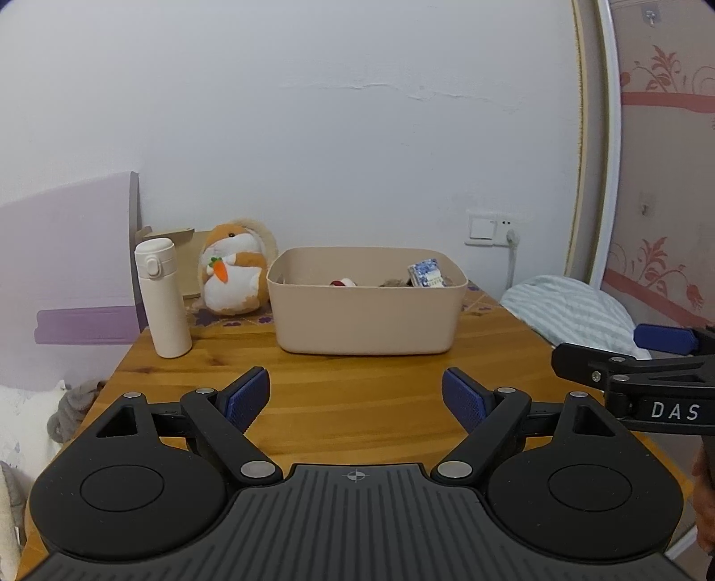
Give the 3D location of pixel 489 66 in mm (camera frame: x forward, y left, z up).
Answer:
(650, -332, 572)

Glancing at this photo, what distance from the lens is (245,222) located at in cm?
61.3

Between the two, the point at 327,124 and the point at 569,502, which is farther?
the point at 327,124

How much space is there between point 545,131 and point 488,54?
0.876 ft

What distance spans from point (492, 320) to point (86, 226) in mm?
904

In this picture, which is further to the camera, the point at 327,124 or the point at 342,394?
the point at 327,124

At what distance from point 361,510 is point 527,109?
960 mm

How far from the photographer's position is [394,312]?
0.456 metres

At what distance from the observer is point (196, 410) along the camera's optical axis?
8.4 cm

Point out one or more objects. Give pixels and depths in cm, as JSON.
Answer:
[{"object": "carrot", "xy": [220, 270], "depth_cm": 55.5}, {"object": "white flask", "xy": [161, 299], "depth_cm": 42.8}, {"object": "wooden table", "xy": [349, 388], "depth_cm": 43.0}, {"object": "beige plastic bin", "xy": [367, 313], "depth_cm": 45.7}, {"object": "blue-and-white packet", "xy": [426, 274], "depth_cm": 47.8}]

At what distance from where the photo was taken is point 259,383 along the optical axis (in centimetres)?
12.7

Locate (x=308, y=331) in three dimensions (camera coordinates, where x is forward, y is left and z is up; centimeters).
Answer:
(47.2, 7.0, -5.4)

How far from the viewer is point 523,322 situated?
0.644 meters

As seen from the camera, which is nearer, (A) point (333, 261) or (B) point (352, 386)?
(B) point (352, 386)

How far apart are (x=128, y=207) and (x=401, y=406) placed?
664 millimetres

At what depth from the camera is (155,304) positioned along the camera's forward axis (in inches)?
16.79

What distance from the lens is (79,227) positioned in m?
0.556

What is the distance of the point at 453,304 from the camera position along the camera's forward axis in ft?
1.513
